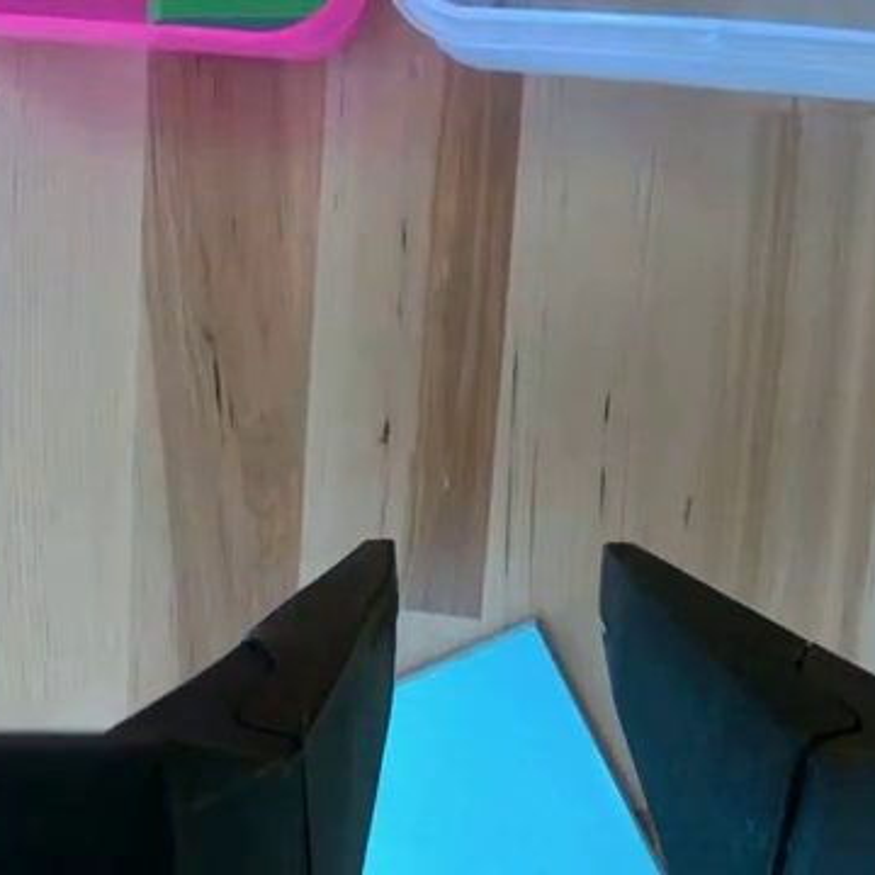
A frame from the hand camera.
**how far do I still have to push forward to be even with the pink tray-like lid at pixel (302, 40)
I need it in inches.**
Approximately 3.1 inches.

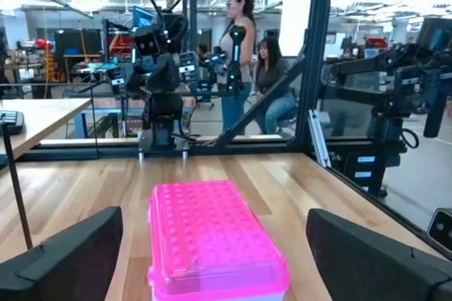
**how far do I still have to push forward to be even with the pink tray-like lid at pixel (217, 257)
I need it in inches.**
Approximately 5.5 inches.

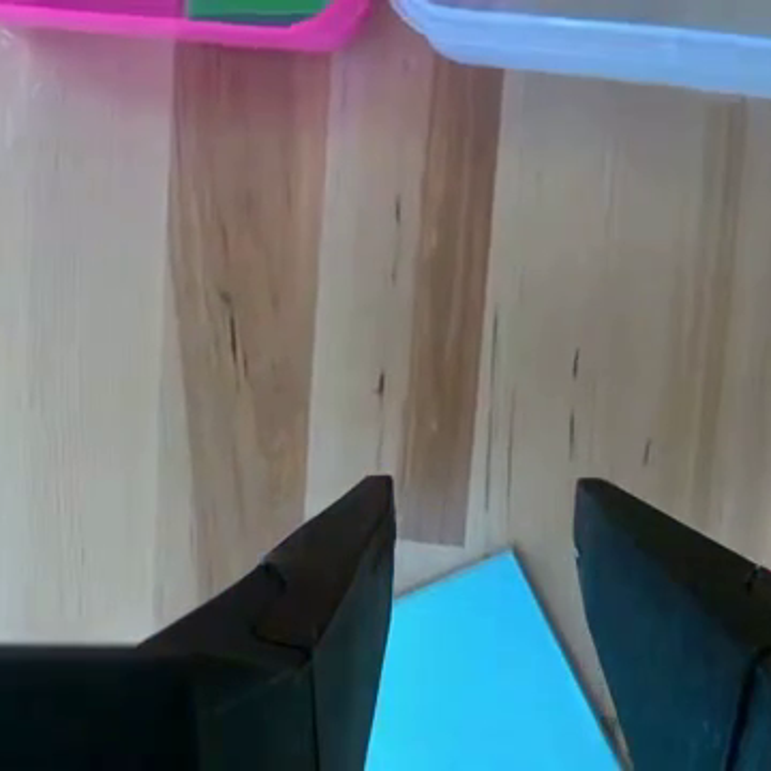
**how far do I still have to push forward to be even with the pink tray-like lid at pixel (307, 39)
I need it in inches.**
Approximately 3.2 inches.

